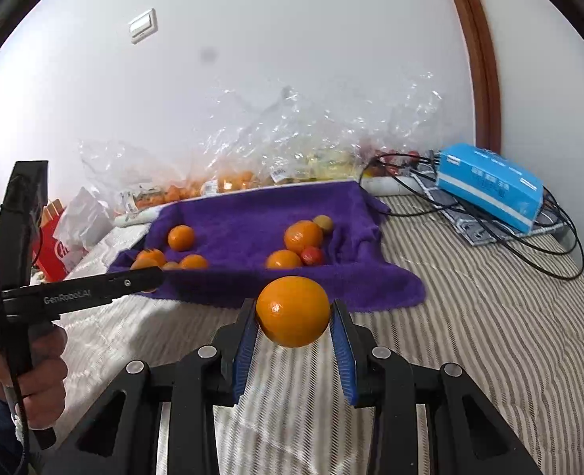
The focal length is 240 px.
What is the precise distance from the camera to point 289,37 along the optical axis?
399 mm

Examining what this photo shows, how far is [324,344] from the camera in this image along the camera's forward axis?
17.6cm

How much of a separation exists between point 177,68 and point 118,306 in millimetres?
539

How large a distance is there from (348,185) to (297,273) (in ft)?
0.657

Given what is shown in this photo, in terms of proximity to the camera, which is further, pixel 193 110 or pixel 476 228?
pixel 193 110

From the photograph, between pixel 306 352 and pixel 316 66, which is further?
pixel 316 66

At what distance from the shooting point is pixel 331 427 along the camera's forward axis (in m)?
0.118

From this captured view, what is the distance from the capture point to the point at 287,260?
0.227 m

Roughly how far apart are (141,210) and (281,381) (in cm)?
50.0

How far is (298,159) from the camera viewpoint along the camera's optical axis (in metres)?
0.418

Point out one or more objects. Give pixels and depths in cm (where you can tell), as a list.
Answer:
- round orange (292, 315): 10.2 cm
- purple towel (250, 212): 39.5 cm
- blue tissue box (488, 196): 23.6 cm
- red carton (58, 248)
- small red tomato (312, 255): 23.6 cm

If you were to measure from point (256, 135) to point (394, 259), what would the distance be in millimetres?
378

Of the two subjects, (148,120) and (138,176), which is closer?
(138,176)

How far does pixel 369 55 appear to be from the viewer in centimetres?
40.1

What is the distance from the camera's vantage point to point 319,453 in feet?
0.339

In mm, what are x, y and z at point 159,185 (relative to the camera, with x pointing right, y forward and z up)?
(-331, 541, 131)

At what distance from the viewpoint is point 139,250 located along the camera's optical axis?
0.321m

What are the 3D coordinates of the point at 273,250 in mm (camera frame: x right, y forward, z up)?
(-22, 293, -16)
